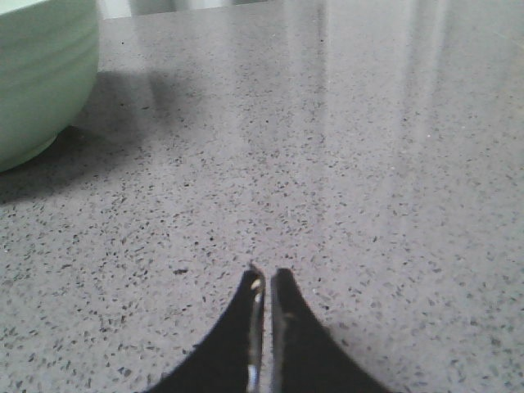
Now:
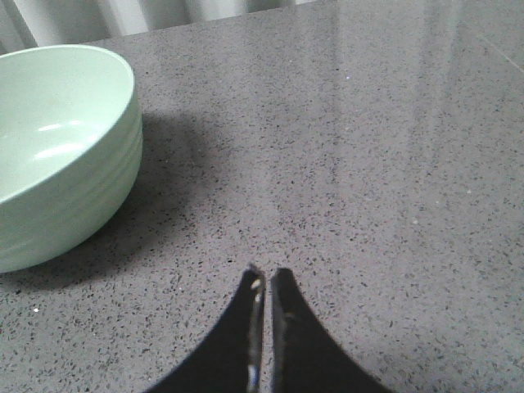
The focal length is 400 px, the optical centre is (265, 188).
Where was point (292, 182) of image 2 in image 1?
[267, 121]
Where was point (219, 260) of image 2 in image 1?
[174, 184]
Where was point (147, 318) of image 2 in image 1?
[76, 236]
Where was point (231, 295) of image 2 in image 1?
[183, 215]
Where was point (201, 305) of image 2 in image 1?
[145, 224]
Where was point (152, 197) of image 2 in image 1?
[106, 133]
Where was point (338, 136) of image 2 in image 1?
[320, 86]
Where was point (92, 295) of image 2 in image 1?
[13, 215]
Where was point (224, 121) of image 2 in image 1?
[198, 76]
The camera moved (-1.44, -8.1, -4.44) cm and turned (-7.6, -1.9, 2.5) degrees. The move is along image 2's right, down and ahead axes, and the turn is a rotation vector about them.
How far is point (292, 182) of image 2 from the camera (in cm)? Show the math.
In image 1: (267, 121)
Lens distortion: small
Corrected for the turn = (267, 121) rotated by (7.6, 1.9, -2.5) degrees = (276, 65)
Disparity in y = 65 − 182 = -117 px
Pixels from centre = 65 − 188 = -123 px
Depth = (focal length × move down − pixels from centre × move ahead) ÷ disparity = (400 × (-8.1) − (-123) × (-4.44)) ÷ (-117) = (-3240 − 546.12) ÷ (-117) = -3786.12 ÷ (-117) = 32.4 cm
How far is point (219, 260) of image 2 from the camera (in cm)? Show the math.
In image 1: (174, 184)
Lens distortion: small
Corrected for the turn = (174, 184) rotated by (7.6, 1.9, -2.5) degrees = (186, 134)
Disparity in y = 134 − 260 = -126 px
Pixels from centre = 134 − 188 = -54 px
Depth = (focal length × move down − pixels from centre × move ahead) ÷ disparity = (400 × (-8.1) − (-54) × (-4.44)) ÷ (-126) = (-3240 − 239.76) ÷ (-126) = -3479.76 ÷ (-126) = 27.6 cm
